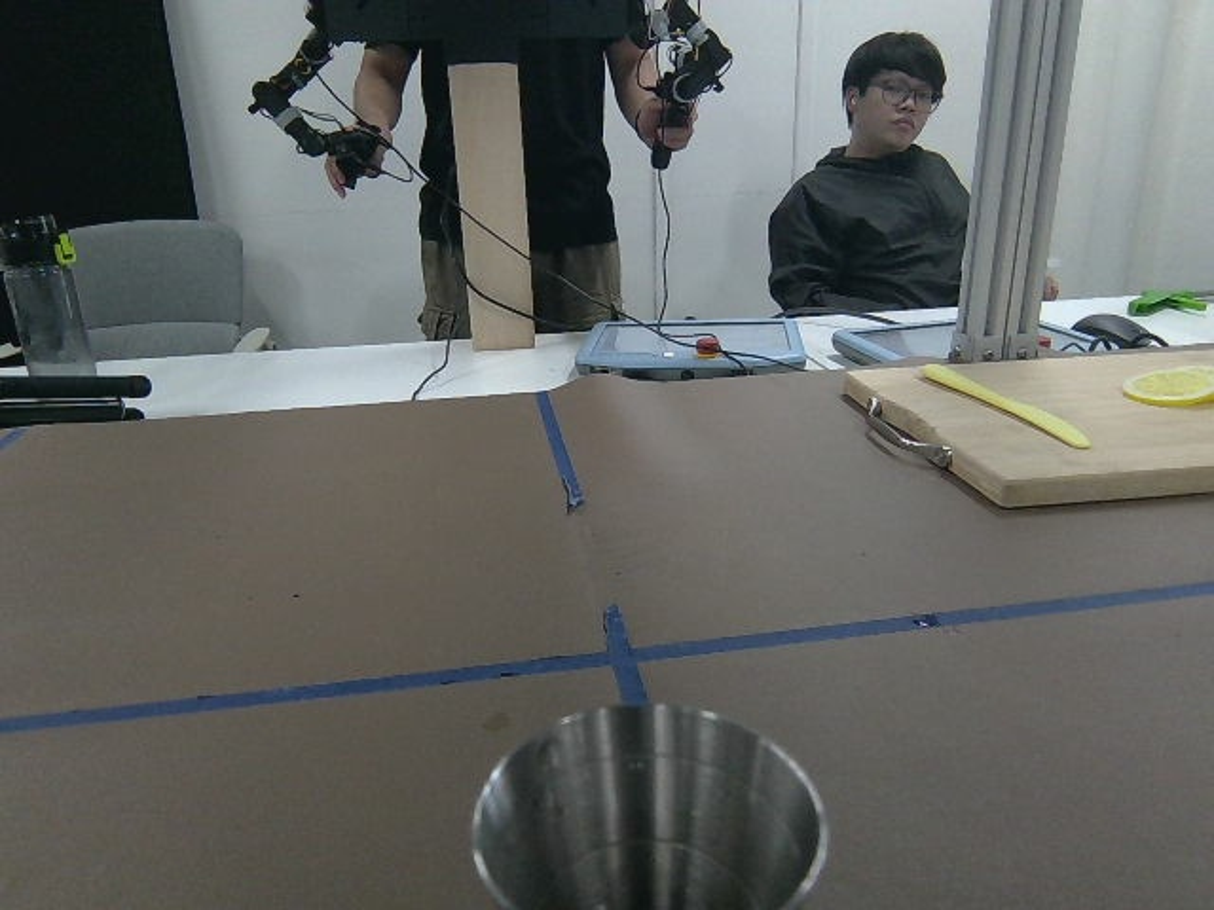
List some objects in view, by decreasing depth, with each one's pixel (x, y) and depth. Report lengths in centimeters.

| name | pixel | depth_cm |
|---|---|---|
| gray office chair | [147, 287] | 216.2 |
| green object | [1148, 302] | 142.4 |
| black computer mouse | [1116, 330] | 121.9 |
| clear water bottle | [36, 258] | 95.3 |
| lemon slice | [1180, 385] | 61.3 |
| yellow plastic knife | [1038, 418] | 56.8 |
| wooden cutting board | [1139, 450] | 51.9 |

